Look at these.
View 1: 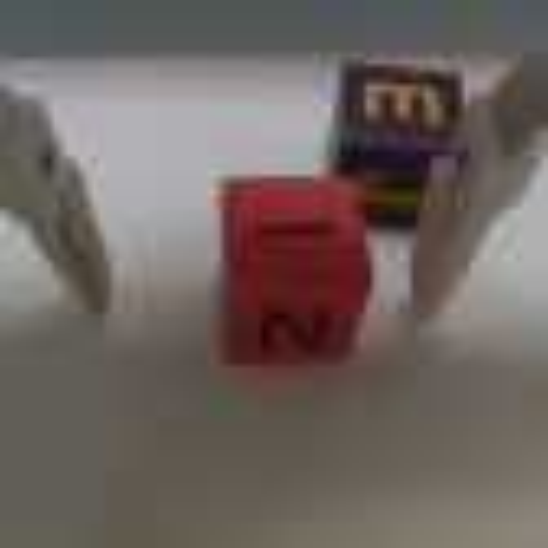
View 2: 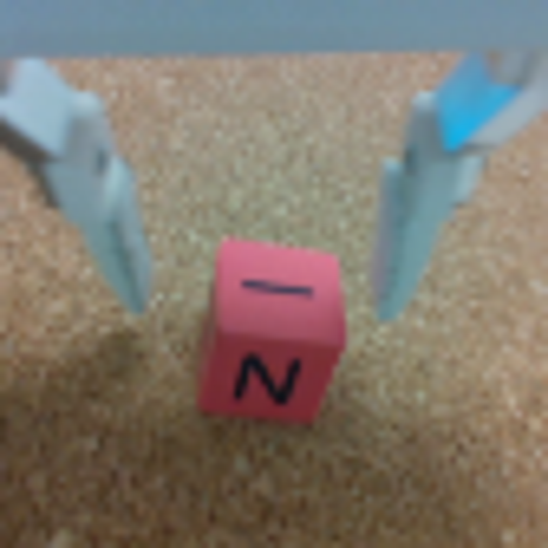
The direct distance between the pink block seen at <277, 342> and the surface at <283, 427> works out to 3.6 centimetres.
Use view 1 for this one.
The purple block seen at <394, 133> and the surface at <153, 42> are 10.8 centimetres apart.
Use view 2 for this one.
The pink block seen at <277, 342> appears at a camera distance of 17.1 centimetres.
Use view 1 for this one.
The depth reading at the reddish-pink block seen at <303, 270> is 15.7 centimetres.
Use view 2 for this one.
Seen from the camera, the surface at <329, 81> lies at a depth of 33.7 centimetres.
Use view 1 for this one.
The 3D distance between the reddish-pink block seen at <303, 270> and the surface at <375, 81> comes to 7.4 centimetres.
